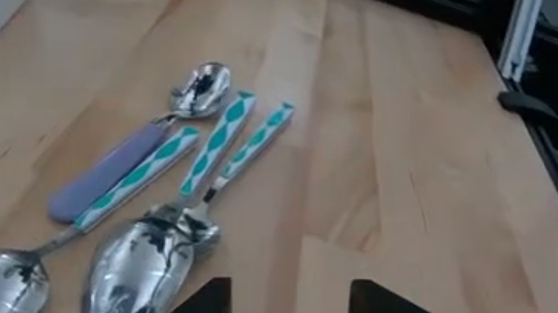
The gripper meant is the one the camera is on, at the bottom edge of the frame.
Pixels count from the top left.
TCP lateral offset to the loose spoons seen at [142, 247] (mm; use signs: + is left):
+58
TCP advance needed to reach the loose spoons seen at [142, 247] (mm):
104
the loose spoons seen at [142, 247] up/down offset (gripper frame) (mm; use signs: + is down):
+30
